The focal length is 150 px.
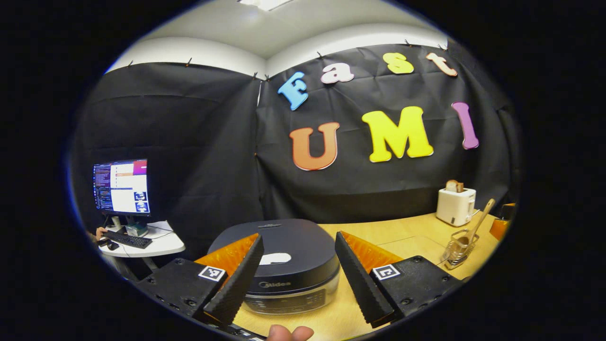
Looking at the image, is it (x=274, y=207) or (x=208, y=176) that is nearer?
(x=208, y=176)

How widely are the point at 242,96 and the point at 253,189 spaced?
79.3cm

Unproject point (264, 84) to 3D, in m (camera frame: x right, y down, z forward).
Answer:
(-0.320, -0.848, 1.059)

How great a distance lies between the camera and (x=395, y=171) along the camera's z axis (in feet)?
1.997

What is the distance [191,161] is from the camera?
71.2cm

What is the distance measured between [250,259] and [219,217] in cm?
87.7

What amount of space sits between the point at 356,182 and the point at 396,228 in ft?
1.055

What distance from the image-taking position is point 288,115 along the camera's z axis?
0.938 metres

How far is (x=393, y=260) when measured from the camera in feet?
0.247

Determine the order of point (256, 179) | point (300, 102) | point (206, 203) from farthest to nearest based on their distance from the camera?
point (256, 179)
point (300, 102)
point (206, 203)

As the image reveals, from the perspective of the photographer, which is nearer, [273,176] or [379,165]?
[379,165]

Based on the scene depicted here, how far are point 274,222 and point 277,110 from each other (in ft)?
2.997

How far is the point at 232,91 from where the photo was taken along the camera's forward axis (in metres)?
0.877

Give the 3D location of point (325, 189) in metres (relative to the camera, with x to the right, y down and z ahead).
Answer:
(0.125, 0.105, 0.764)

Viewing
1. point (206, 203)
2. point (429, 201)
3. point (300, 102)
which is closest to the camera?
point (429, 201)

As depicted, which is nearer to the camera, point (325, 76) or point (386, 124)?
point (386, 124)

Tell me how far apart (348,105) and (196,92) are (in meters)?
0.957

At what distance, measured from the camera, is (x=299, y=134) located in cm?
87.9

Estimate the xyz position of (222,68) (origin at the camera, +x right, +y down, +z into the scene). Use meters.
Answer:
(-0.619, -0.913, 0.778)

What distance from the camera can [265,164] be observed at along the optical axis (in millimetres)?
942

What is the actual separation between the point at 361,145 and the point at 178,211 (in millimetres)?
1096

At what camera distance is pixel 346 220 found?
0.742m

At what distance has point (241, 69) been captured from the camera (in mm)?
1264
